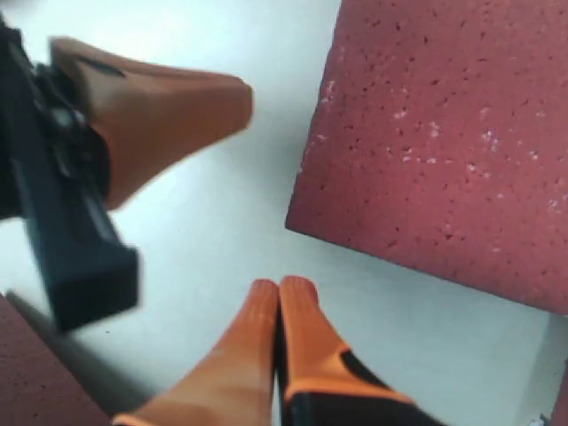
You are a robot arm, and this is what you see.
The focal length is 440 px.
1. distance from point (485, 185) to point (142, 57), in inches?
Approx. 7.7 inches
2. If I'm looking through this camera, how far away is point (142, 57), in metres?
Approx. 0.254 metres
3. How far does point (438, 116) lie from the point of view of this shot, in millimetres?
Approx. 160 millimetres
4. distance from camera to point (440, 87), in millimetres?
Approx. 160 millimetres
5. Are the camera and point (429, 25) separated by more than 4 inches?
Yes
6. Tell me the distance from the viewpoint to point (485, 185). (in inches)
Approx. 6.2 inches
